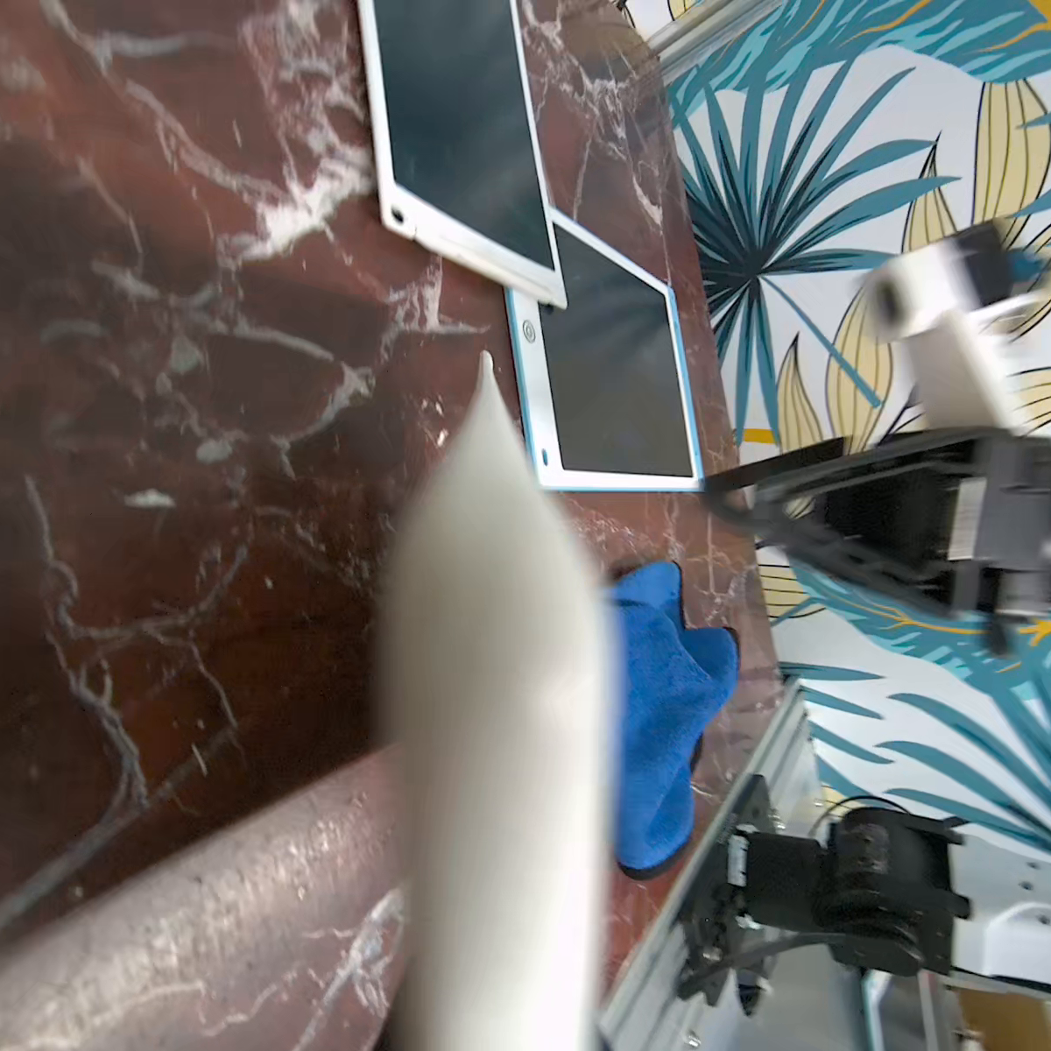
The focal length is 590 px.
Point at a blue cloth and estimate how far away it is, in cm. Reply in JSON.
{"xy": [683, 662], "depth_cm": 37.8}
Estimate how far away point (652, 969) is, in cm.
37.6
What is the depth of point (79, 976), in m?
0.16
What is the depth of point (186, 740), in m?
0.19
